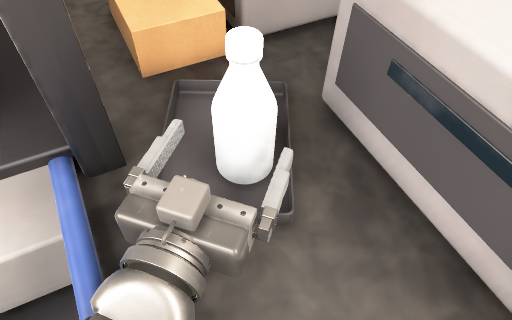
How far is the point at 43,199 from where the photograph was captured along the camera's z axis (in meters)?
0.754

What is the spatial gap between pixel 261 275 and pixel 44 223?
0.515 metres

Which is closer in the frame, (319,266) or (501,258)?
(501,258)

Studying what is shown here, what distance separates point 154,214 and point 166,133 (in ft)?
0.346

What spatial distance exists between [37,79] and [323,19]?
50.7 cm

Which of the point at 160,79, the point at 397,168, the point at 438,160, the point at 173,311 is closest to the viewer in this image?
the point at 173,311

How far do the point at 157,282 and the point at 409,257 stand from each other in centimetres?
27.0

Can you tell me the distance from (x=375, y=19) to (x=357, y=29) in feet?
0.097

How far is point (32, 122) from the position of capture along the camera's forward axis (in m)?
0.456

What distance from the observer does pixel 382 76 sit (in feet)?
1.335

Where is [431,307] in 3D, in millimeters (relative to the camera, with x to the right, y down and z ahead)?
(171, 144, 379)

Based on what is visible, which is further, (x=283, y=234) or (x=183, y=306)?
(x=283, y=234)

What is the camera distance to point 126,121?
0.530m

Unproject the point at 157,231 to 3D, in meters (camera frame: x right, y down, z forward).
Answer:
(-0.077, 0.056, 0.302)

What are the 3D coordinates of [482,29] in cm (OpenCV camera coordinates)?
(18.1, -10.4, 31.0)

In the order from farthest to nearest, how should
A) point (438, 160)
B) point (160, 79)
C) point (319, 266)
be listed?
point (160, 79) > point (319, 266) > point (438, 160)

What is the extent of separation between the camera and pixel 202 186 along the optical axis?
0.312m

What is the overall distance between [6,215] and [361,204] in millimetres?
657

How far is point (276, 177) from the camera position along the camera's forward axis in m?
0.362

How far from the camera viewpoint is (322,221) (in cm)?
43.7

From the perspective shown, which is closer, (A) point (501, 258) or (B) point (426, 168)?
(A) point (501, 258)

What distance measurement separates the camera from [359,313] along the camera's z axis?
0.374 meters

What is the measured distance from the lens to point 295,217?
1.442 feet
